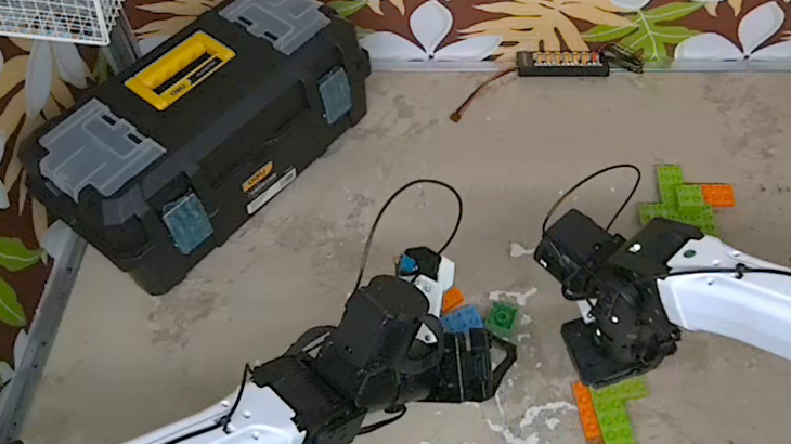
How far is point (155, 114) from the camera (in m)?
0.939
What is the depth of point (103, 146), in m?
0.898
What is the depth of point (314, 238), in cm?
103.7
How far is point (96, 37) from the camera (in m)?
0.824
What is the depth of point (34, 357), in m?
0.987
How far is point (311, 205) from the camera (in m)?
1.071
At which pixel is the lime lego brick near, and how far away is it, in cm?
(617, 425), 86.9 cm
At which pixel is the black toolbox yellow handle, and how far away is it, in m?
(170, 153), 0.895 m
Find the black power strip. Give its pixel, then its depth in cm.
(530, 62), 123.1 cm
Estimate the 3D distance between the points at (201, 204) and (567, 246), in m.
0.449
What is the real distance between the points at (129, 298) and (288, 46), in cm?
36.9
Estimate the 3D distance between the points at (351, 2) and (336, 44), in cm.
17.7
